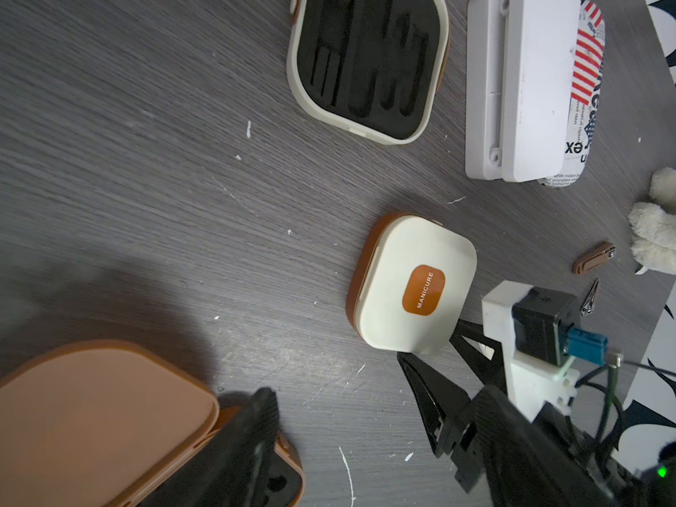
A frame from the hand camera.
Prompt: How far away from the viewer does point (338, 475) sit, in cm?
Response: 27.9

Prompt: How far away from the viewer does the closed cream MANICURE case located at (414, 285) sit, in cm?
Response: 22.5

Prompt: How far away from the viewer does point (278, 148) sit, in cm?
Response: 19.2

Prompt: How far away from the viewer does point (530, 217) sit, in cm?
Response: 30.5

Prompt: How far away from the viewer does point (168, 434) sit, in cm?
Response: 19.2

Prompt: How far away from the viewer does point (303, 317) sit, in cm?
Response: 22.7

